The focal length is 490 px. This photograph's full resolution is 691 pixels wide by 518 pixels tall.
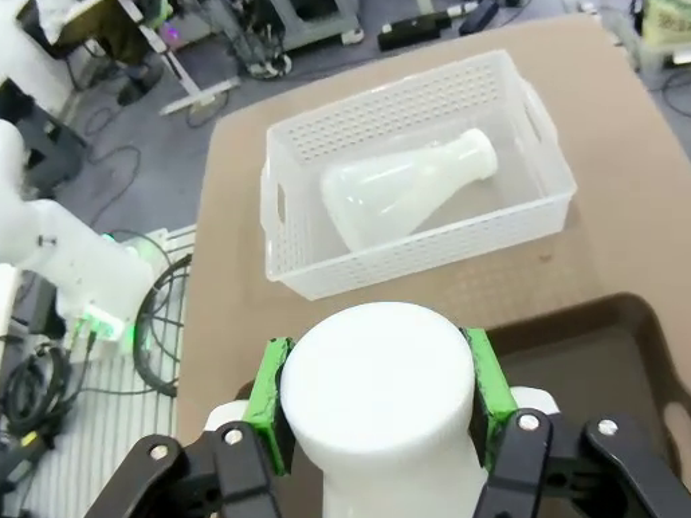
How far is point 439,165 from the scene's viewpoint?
0.447 meters

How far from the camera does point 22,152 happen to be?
635 millimetres

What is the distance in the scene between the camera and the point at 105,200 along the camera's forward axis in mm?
2382

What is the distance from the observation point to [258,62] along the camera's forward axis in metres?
2.274

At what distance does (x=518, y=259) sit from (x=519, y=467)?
0.378m

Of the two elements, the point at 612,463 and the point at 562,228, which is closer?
the point at 612,463

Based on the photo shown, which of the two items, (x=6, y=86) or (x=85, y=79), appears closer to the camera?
(x=6, y=86)

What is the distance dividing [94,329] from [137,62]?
7.901 feet

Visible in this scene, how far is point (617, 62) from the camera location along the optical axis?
0.508 m

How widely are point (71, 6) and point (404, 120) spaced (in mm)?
2419

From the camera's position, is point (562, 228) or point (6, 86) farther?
point (6, 86)

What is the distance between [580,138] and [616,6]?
1662 millimetres

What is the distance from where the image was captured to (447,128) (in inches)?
21.62

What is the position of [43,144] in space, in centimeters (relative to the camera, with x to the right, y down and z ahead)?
(-181.8, -67.4, 246.3)

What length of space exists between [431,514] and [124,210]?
244.6 centimetres

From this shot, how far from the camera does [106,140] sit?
2723mm

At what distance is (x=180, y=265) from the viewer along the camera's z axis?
2.588 ft

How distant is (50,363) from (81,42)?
2301 mm

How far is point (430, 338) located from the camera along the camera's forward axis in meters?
0.133

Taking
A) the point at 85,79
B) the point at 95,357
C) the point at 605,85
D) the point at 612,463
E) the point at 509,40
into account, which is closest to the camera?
the point at 612,463

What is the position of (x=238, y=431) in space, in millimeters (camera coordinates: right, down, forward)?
(-25, 40, 106)

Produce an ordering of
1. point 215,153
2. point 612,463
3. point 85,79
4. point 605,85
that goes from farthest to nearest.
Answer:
point 85,79 > point 215,153 > point 605,85 > point 612,463

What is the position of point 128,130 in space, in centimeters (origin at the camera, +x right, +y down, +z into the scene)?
(-131.8, -76.3, 266.0)
